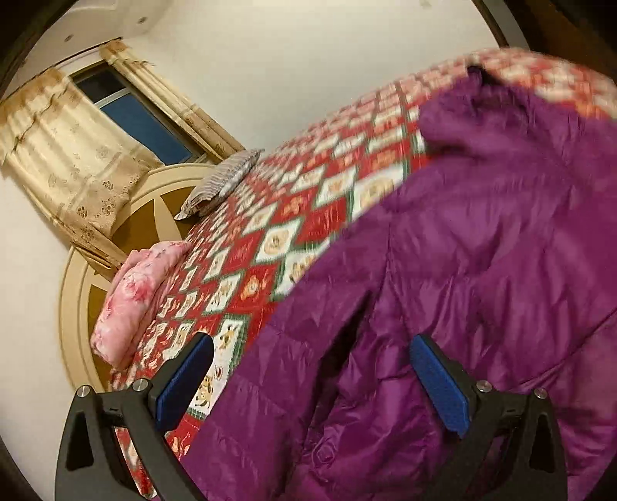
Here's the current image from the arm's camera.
**Question:** Camera-to-spot at x=344, y=460 range?
**Answer:** About 0.091 m

**Question:** What's the distance to the spot at x=358, y=466 from the camera position?
**Answer:** About 0.084 m

**Question:** How far off is the spot at x=442, y=363 from whoever took this picture?
**Answer:** About 0.077 m

**Question:** Would you say the spot at x=339, y=184 sits under 0.2 m away from the camera?
**Answer:** No

**Question:** Work out how far the spot at x=287, y=64 is from the camera's viewpoint.
**Answer:** About 1.374 m

**Question:** distance from camera to the spot at x=449, y=187?
**Answer:** About 0.154 m

**Question:** I'd like the distance from the camera to the spot at x=196, y=278.
**Answer:** About 0.561 m

